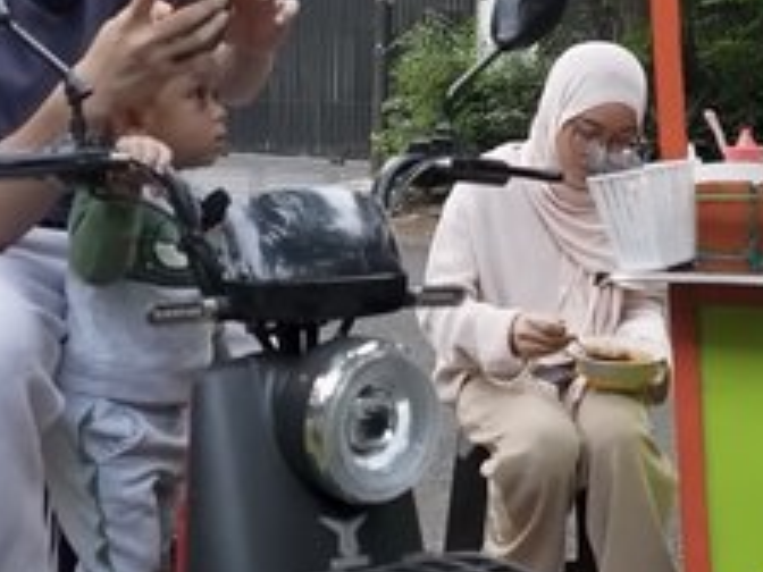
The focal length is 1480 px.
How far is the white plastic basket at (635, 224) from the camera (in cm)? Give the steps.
Endpoints: (645, 163), (645, 273)
Real span ≈ 19.3 cm
Span in the image = 273 - 163 = 110 px
Depth = focal length * real span / span in the image = 1480 * 19.3 / 110 = 259.7 cm
